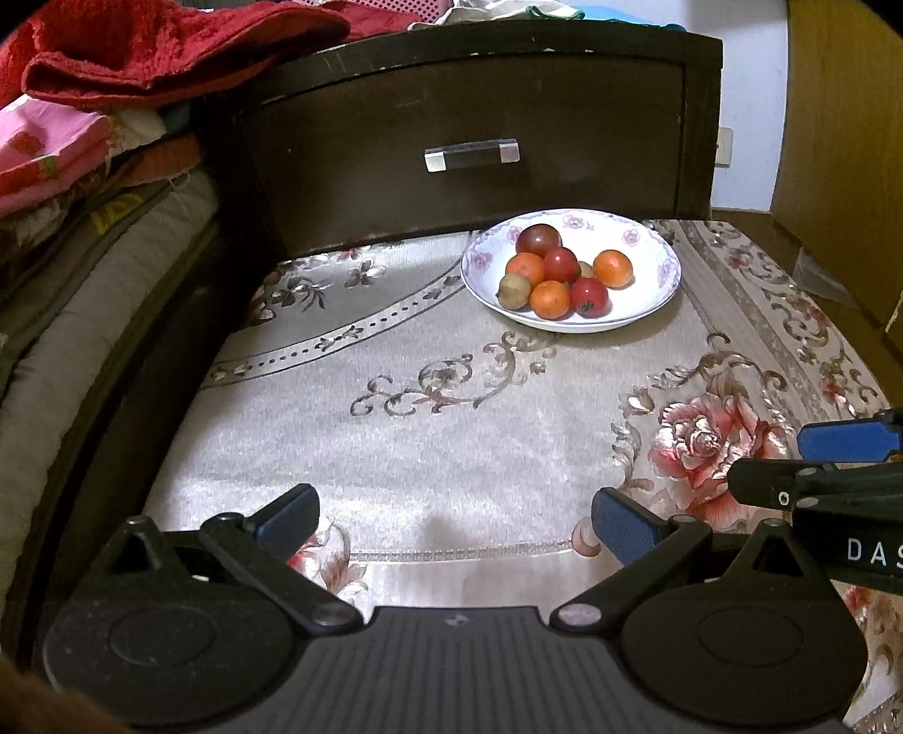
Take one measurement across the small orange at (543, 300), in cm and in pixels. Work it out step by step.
Real size ≈ 3.0 cm
Opposite edges: (529, 300), (569, 300)
Size in pixels = 569 − 529 = 40 px
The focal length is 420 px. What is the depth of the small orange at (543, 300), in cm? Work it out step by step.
Distance from the camera = focal length × real size / size in pixels = 420 × 3.0 / 40 = 31.5 cm
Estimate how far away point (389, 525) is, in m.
0.223
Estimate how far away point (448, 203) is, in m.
0.406
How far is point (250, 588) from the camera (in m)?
0.066
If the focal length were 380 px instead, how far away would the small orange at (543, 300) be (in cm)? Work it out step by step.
Distance from the camera = focal length × real size / size in pixels = 380 × 3.0 / 40 = 28.5 cm
